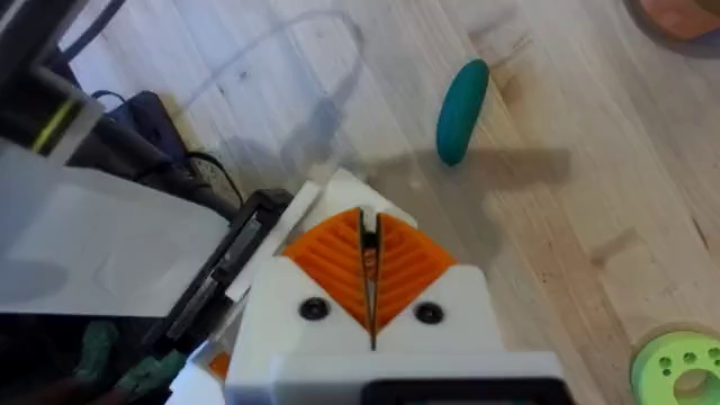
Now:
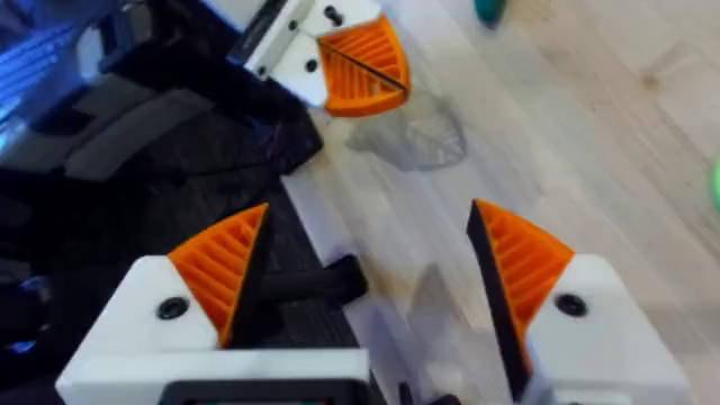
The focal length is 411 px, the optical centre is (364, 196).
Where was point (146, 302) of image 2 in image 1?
on the gripper
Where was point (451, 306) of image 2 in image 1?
out of view
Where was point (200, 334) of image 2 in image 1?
on the gripper
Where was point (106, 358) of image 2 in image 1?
on the gripper
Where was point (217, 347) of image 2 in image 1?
on the gripper
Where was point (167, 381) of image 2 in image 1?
on the gripper
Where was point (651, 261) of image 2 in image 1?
out of view
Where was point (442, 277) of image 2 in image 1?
out of view
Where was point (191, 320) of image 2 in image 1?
on the gripper
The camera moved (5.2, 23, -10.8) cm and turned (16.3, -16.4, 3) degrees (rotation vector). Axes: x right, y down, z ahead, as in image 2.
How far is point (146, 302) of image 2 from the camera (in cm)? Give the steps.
Same point in image 1: it moves with the camera, so can't triangulate
Depth by eye: about 14.4 cm
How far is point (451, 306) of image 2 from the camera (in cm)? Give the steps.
Same point in image 1: out of view, so can't triangulate
Depth by eye: about 40.6 cm
